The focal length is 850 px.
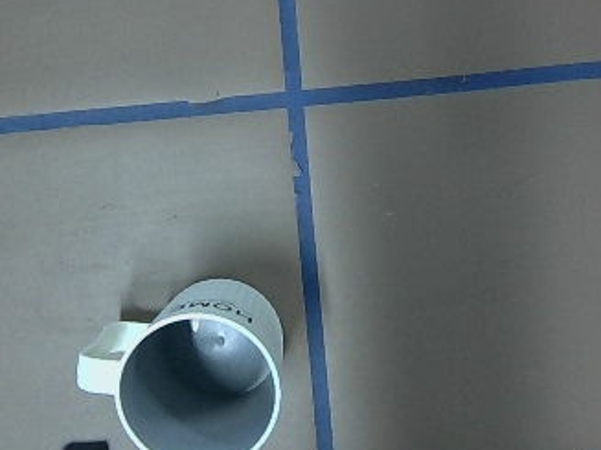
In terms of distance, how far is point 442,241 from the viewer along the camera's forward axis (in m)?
0.52

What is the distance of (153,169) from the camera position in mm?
515

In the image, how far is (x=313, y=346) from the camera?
53.0 centimetres

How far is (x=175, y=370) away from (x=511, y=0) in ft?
0.98

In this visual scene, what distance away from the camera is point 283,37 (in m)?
0.50

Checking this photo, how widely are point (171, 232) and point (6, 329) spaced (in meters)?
0.12

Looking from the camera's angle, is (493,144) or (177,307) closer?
(177,307)

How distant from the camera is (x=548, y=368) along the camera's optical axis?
52.8 cm

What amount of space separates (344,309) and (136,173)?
0.15 m

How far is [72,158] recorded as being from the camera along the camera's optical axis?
51.5cm

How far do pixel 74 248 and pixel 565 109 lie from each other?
1.009ft

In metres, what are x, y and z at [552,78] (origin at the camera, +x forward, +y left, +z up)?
(0.500, -0.149, 0.087)

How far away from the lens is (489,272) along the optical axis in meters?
0.52

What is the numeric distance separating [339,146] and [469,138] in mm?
78

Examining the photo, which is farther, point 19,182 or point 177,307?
point 19,182

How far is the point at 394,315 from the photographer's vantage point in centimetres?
52.6

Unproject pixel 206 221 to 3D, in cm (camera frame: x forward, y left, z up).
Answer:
(52.0, 5.7, 0.2)

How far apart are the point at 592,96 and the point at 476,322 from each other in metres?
0.15

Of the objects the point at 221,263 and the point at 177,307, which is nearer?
the point at 177,307

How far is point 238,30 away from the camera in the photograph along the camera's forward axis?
0.50m

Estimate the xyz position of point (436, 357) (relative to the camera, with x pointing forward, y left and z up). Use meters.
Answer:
(0.529, -0.083, -0.080)
